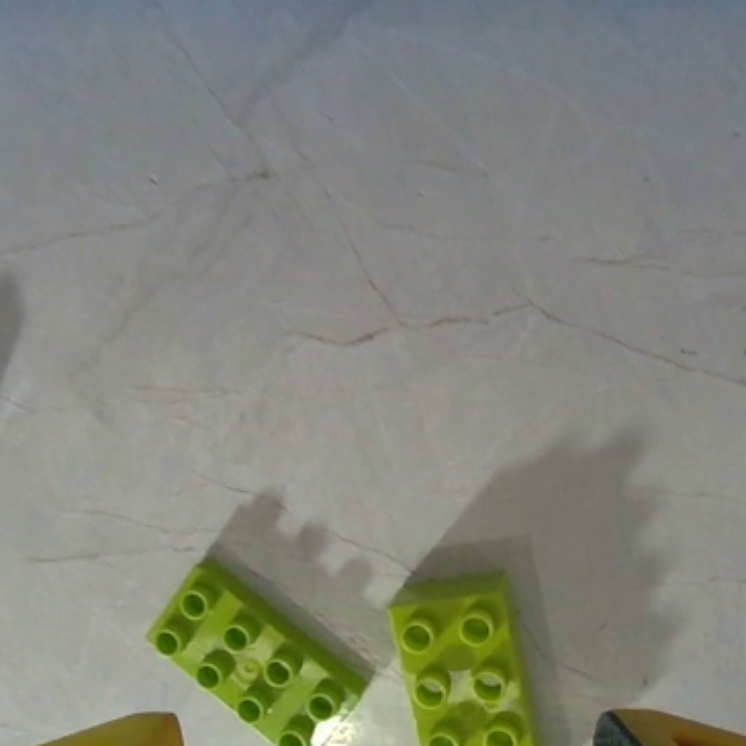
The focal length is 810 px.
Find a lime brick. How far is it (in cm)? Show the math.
Position in the image: (219, 632)
Opposite edges: (174, 596), (335, 725)
Apparent span = √((335 − 174)² + (725 − 596)²) = 206 px
Real span ≈ 6.1 cm
Depth = focal length × real span / apparent span = 810 × 6.1 / 206 = 24.0 cm
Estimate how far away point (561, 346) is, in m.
0.216
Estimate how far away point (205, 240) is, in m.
0.234
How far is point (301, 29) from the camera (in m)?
0.218
